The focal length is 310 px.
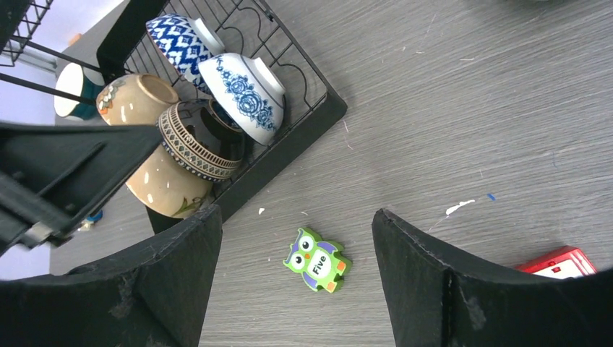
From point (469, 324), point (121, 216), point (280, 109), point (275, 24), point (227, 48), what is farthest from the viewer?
point (121, 216)

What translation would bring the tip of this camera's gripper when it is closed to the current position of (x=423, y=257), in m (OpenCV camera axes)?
(0.037, 0.005, -0.061)

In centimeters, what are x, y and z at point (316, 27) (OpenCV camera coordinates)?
(1.7, -19.3, 40.1)

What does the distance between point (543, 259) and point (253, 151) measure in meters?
0.331

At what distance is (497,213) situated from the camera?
27.8cm

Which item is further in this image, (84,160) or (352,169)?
(352,169)

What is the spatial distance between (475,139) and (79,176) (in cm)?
31.9

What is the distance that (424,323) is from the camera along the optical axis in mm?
88

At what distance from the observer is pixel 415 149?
1.055 ft

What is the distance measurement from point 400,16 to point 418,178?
0.183m

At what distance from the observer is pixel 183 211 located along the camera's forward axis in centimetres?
38.4

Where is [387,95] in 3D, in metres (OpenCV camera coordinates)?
(0.093, -0.090, 0.343)

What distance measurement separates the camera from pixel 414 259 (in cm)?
9.5

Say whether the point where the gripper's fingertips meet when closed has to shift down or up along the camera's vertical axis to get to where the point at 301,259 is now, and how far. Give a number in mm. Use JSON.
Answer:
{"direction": "down", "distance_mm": 73}

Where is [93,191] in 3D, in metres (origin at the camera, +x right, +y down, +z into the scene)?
(-0.129, 0.008, 0.191)

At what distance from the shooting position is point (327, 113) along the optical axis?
32.3 centimetres

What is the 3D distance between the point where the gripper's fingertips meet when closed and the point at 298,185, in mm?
237

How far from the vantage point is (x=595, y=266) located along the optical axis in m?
0.242

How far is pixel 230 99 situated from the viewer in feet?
1.005

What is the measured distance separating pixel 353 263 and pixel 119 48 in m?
0.556

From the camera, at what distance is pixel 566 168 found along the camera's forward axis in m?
0.258

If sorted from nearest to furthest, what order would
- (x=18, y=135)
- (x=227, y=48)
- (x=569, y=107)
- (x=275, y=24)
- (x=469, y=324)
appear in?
(x=469, y=324), (x=18, y=135), (x=569, y=107), (x=275, y=24), (x=227, y=48)

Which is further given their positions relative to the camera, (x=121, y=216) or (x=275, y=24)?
(x=121, y=216)

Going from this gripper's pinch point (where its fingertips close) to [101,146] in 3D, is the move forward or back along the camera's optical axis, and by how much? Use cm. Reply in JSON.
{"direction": "forward", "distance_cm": 4.7}

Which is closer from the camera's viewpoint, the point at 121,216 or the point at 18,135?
the point at 18,135

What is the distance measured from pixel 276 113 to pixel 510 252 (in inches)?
10.21

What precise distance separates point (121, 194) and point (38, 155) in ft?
1.429
